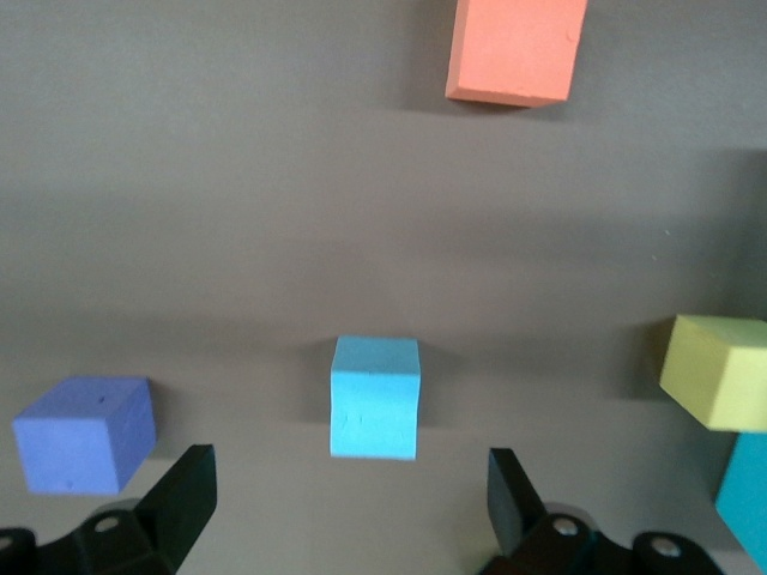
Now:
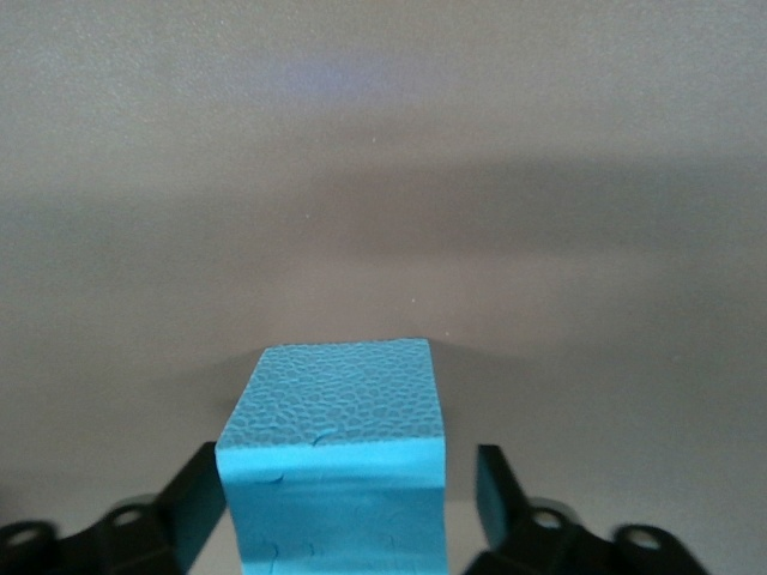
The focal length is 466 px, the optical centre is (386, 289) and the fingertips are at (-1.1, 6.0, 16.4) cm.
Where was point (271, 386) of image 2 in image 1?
[347, 351]
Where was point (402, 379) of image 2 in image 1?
[404, 354]
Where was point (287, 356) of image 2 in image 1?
[351, 341]
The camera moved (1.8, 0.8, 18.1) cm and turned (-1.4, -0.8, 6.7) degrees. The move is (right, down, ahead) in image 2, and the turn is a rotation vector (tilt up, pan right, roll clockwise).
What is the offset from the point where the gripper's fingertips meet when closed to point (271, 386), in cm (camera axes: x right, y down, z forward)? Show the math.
Same point in image 1: (347, 351)
Lens distortion: small
With the camera's turn undone = (347, 351) rotated by (1.4, 0.8, -6.7) degrees = (360, 343)
Shift in x = 360 - 271 = 89 px
Pixels from centre = 360 - 386 = -26 px
Depth = (focal length * move right - pixels from centre * move ahead) / shift = (466 * 1.8 - (-26) * 18.1) / 89 = (838.8 - (-470.6)) / 89 = 1309.4 / 89 = 14.7 cm
Right of the camera = (x - centre x) * depth / focal length = (271 - 386) * 14.7 / 466 = -3.6 cm
Down from the camera = (y - centre y) * depth / focal length = (386 - 289) * 14.7 / 466 = 3.1 cm
Offset = (right, down, depth) - fingertips = (-3.6, 3.1, 14.7) - (-1.1, 6.0, 16.4) = (-2.5, -2.9, -1.7) cm
Would the fingertips close on that exact spot? no
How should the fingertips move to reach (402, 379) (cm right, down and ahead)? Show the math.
Same point in image 1: (404, 354)
Lens distortion: small
With the camera's turn undone = (404, 354) rotated by (1.4, 0.8, -6.7) degrees = (417, 340)
Shift in y = 340 - 379 = -39 px
Pixels from centre = 340 - 289 = 51 px
Depth = (focal length * move down - pixels from centre * move ahead) / shift = (466 * 0.8 - 51 * 18.1) / (-39) = (372.8 - 923.1) / (-39) = -550.3 / (-39) = 14.1 cm
Right of the camera = (x - centre x) * depth / focal length = (402 - 386) * 14.1 / 466 = 0.5 cm
Down from the camera = (y - centre y) * depth / focal length = (379 - 289) * 14.1 / 466 = 2.7 cm
Offset = (right, down, depth) - fingertips = (0.5, 2.7, 14.1) - (-1.1, 6.0, 16.4) = (1.6, -3.3, -2.3) cm
Would the fingertips close on that exact spot? no
